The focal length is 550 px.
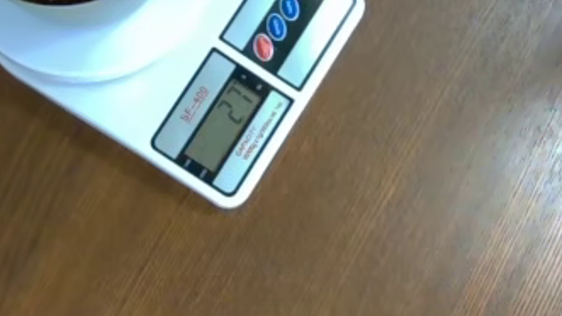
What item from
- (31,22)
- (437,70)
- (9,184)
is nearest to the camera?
(31,22)

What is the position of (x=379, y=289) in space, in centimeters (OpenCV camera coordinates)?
(5.6, 7.6, 32.2)

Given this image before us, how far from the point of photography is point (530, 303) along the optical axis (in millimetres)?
330

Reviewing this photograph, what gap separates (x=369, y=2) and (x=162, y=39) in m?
0.135

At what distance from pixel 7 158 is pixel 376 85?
227 millimetres

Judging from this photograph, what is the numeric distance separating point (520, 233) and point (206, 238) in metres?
0.183

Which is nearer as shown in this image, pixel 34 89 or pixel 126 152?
pixel 34 89

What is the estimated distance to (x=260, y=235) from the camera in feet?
1.052

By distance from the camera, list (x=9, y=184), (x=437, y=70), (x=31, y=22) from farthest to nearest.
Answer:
1. (x=437, y=70)
2. (x=9, y=184)
3. (x=31, y=22)

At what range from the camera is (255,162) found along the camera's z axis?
314 millimetres

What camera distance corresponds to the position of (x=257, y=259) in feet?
1.042

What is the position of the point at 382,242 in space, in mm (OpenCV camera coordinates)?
(58, 49, 328)

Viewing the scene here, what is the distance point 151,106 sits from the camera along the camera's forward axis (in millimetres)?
306

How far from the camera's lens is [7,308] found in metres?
0.295

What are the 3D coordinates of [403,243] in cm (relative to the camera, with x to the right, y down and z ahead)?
(7.0, 5.0, 32.9)

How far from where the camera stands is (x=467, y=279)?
0.329 metres

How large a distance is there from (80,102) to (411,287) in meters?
0.216

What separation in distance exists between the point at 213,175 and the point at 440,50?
16.2 cm

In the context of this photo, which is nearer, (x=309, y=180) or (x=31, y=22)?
(x=31, y=22)

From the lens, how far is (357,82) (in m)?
0.348

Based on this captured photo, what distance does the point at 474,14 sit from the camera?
14.39 inches

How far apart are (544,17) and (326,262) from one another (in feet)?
0.670

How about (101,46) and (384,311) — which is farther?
(384,311)
